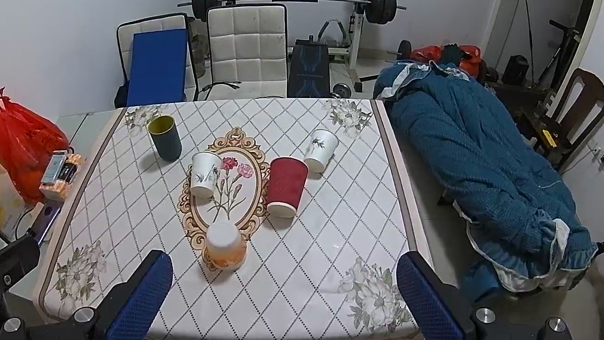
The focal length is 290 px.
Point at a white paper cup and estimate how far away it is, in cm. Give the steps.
Location: (205, 163)
Edges: (204, 198), (207, 151)
Size in pixels = sqrt((207 - 204)^2 + (198 - 151)^2) = 47 px
True size ≈ 10.7 cm
Depth = focal length * true size / size in pixels = 290 * 10.7 / 47 = 66.0 cm
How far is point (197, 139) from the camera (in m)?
0.79
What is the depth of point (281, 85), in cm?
150.0
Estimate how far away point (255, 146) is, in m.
0.77
